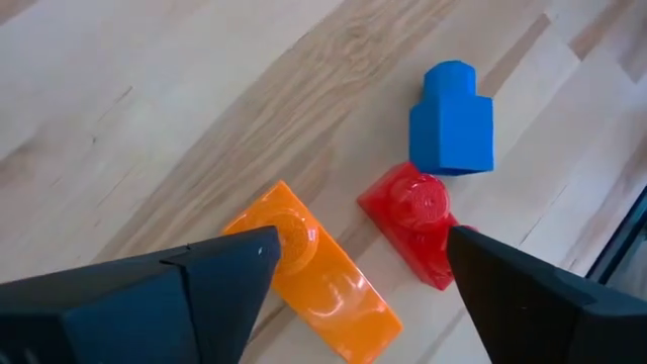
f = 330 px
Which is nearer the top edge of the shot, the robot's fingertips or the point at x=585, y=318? The robot's fingertips.
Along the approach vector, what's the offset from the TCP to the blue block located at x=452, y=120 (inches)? 2.5 in.
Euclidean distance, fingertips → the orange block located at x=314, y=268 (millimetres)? 32 mm.
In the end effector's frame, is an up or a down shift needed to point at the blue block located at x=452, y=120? Up.
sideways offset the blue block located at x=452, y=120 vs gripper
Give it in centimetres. Right by 5.0 cm.
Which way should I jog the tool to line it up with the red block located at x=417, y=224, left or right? Right.
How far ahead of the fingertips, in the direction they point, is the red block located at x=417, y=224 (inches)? 1.5 in.
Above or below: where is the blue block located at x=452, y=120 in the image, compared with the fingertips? Above.
